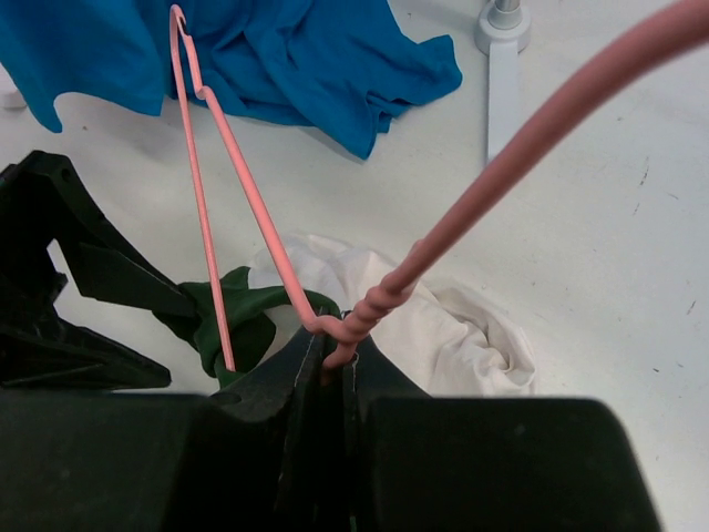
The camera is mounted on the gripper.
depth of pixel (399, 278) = 0.093 m
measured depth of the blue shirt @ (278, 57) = 0.460 m
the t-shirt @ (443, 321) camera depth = 0.419 m
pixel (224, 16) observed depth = 0.457 m
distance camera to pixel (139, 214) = 0.477 m
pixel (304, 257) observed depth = 0.408 m
